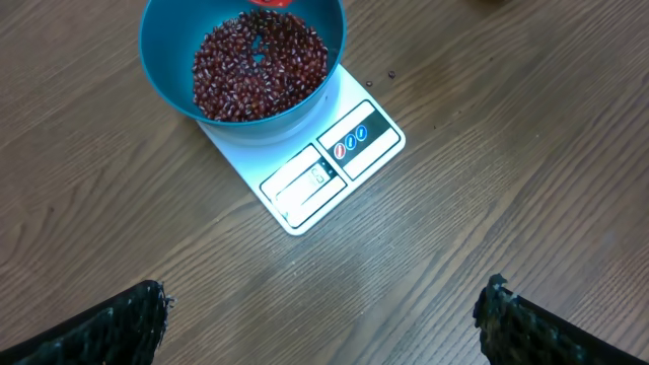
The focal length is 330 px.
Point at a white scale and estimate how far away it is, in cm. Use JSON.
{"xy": [302, 163], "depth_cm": 32.6}
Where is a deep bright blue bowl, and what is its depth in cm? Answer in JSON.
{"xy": [178, 20], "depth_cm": 29.9}
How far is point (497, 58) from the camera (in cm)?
37.1
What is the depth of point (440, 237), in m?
0.328
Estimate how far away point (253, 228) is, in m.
0.334
